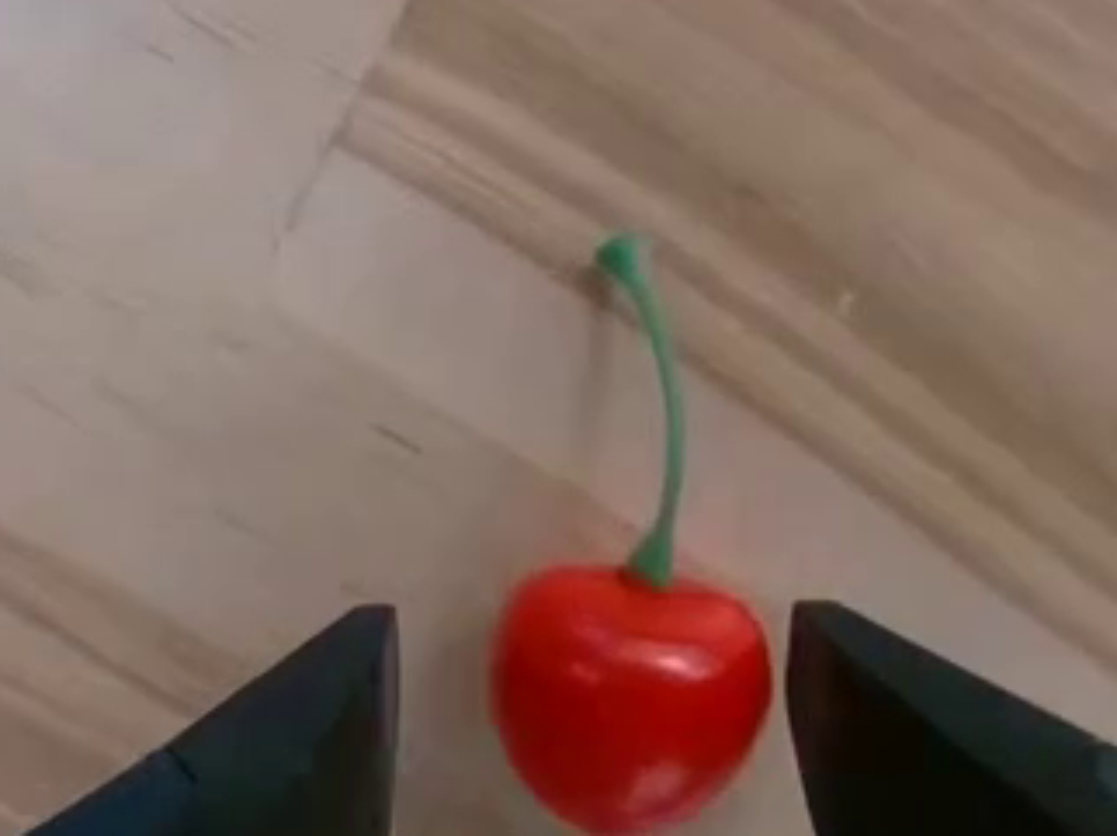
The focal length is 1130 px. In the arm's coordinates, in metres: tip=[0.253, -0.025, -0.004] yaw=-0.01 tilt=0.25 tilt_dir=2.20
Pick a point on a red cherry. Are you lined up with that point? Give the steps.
Red cherry: at (633, 692)
Spot straight below the gripper: (609, 653)
Offset right in the picture ≈ 0.003 m
Offset up in the picture ≈ -0.002 m
Picture right, in the arm's axes = (cos(yaw), sin(yaw)) = (cos(-0.01), sin(-0.01)) = (1.000, -0.010)
Picture up, in the arm's axes = (-sin(yaw), cos(yaw)) = (0.010, 1.000)
Move = offset right × picture right + offset up × picture up = 0.003 × (1.000, -0.010) + (-0.002) × (0.010, 1.000) = (0.003, -0.002) m
New position = tip + move = (0.253, -0.025) + (0.003, -0.002) = (0.256, -0.027) m
Distance to move = √(0.003² + (-0.002)²) = 0.004 m
Lined up (within 0.02 m)? 0.004 < 0.02, so yes
